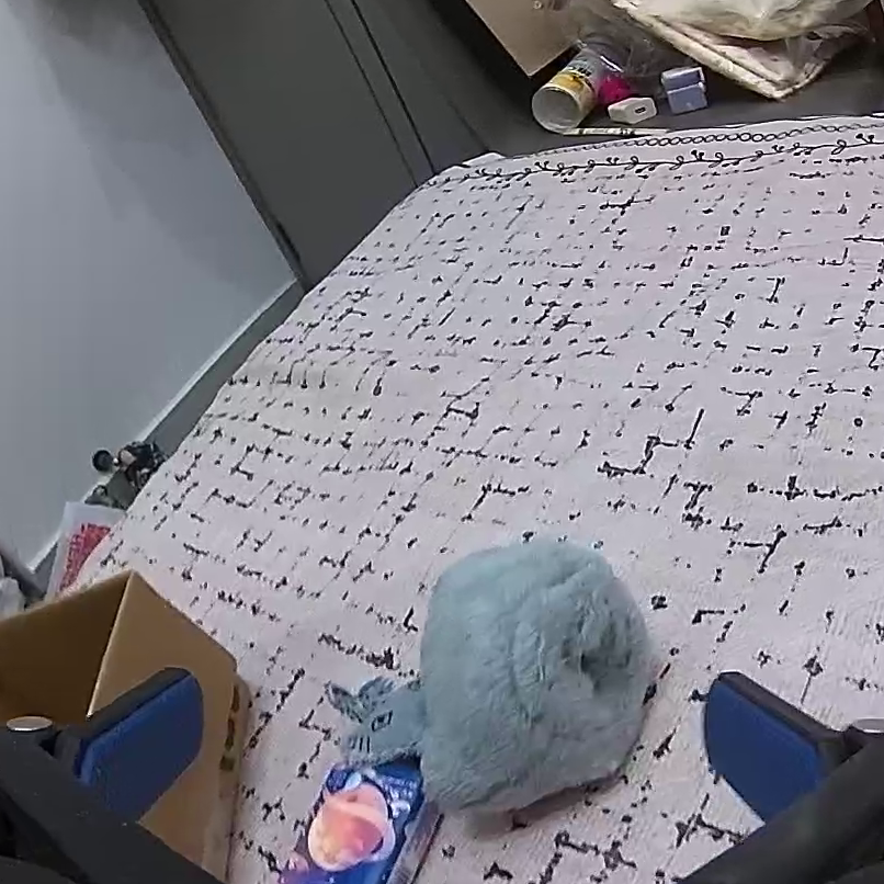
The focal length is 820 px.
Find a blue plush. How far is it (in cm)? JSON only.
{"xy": [533, 673], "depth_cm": 24.8}
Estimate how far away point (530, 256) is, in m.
0.599
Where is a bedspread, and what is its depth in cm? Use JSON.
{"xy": [813, 372], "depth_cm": 37.9}
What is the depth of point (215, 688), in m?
0.361
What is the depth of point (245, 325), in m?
1.771
